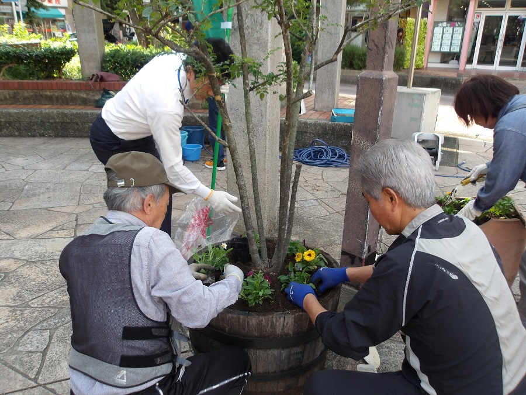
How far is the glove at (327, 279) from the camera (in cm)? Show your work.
Edge pixels: (313, 283), (346, 267)
True size ≈ 14.4 cm
Apparent size = sqrt((346 - 313)^2 + (283 - 267)^2) = 37 px
Focal length ≈ 410 px
Distance = focal length * true size / apparent size = 410 * 14.4 / 37 = 159.6 cm
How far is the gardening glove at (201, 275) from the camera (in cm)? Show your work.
Edge pixels: (189, 264), (214, 270)
True size ≈ 10.4 cm
Apparent size = sqrt((214 - 189)^2 + (270 - 264)^2) = 26 px
Distance = focal length * true size / apparent size = 410 * 10.4 / 26 = 164.0 cm
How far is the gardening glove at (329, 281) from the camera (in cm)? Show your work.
Edge pixels: (313, 283), (347, 267)
True size ≈ 14.4 cm
Apparent size = sqrt((347 - 313)^2 + (283 - 267)^2) = 38 px
Distance = focal length * true size / apparent size = 410 * 14.4 / 38 = 155.4 cm
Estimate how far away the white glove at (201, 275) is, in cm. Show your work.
Edge pixels: (188, 265), (214, 270)
True size ≈ 10.6 cm
Apparent size = sqrt((214 - 188)^2 + (270 - 265)^2) = 26 px
Distance = focal length * true size / apparent size = 410 * 10.6 / 26 = 167.2 cm
